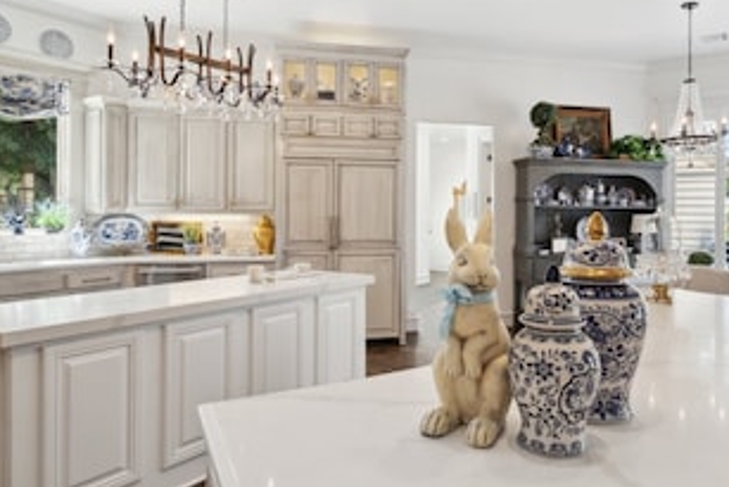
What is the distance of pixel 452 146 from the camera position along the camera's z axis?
29.1 ft

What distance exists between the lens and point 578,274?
1070mm

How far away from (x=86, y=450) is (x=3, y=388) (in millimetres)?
423

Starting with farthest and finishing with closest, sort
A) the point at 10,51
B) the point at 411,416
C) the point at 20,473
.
the point at 10,51, the point at 20,473, the point at 411,416

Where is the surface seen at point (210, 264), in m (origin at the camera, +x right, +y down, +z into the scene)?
(-1.26, 0.16, 5.22)

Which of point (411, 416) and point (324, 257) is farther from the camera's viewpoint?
point (324, 257)

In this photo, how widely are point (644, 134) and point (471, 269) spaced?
6078 millimetres

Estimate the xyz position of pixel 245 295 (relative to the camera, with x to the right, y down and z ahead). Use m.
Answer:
(-0.55, 0.25, 3.00)

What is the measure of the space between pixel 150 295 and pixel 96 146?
2.94 meters

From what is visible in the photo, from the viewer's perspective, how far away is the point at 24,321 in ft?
7.94

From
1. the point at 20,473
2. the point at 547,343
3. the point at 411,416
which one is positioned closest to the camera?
the point at 547,343

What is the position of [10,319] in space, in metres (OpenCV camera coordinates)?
(-1.32, 0.28, 2.48)

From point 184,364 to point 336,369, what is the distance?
108cm

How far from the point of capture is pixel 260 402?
1.33m

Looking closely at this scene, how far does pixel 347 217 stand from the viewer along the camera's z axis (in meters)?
5.53

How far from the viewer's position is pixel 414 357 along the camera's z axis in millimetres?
5101

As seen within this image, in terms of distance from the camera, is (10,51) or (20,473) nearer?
(20,473)

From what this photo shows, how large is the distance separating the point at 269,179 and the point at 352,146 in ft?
2.80

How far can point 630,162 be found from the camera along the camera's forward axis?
18.5 feet

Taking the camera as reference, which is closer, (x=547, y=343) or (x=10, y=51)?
(x=547, y=343)

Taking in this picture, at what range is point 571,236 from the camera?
5.99 metres

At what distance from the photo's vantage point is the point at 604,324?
3.37 ft

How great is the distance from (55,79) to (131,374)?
375 cm
